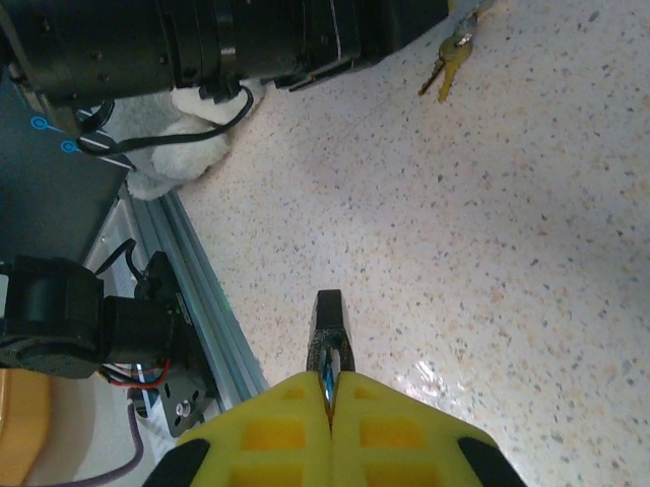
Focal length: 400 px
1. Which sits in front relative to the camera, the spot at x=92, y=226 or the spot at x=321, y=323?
The spot at x=321, y=323.
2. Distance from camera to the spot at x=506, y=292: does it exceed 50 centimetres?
No.
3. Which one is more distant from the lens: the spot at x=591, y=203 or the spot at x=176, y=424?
The spot at x=176, y=424.
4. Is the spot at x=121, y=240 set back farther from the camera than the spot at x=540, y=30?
Yes.
